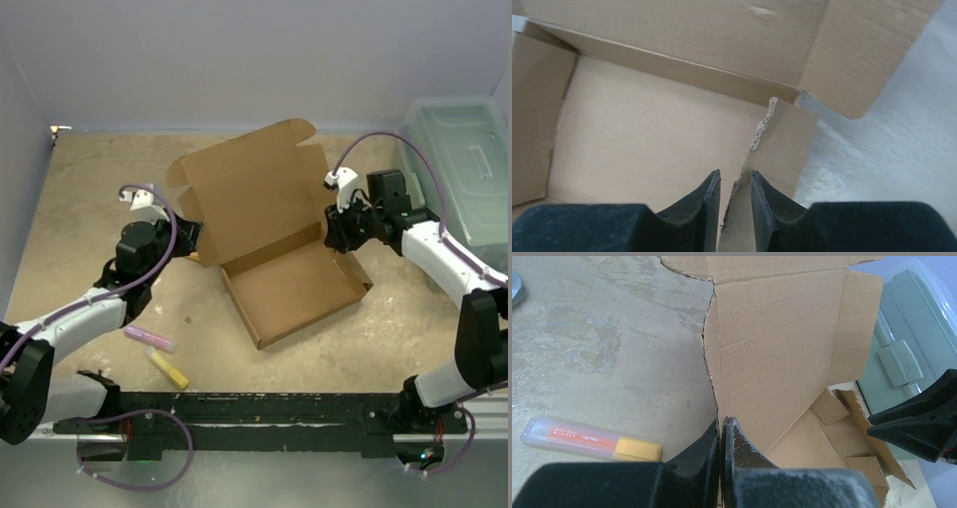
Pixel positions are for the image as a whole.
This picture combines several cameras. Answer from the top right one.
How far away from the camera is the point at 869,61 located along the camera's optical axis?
0.135 metres

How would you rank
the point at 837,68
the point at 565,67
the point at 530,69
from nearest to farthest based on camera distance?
the point at 837,68, the point at 530,69, the point at 565,67

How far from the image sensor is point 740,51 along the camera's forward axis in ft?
0.552

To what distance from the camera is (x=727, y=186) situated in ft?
0.826

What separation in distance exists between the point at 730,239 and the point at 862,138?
0.171m

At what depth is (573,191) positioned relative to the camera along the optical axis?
27.4 centimetres

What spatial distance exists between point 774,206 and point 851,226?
5.3 cm

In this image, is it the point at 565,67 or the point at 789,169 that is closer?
the point at 789,169

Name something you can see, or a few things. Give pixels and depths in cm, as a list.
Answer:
- paper box [669, 131]: 25.9 cm

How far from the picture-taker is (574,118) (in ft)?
0.897

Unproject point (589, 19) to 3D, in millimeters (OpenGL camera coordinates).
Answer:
(-126, 92, -191)

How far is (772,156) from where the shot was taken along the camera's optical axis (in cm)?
15.7

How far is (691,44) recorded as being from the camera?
0.177m

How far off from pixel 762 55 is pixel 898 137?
17.3 centimetres

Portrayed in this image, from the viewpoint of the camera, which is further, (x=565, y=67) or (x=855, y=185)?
(x=565, y=67)

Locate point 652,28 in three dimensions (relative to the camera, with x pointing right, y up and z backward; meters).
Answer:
(-0.069, 0.080, -0.180)

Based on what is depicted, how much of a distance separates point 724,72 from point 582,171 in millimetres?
221

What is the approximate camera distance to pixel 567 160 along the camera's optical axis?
0.898ft
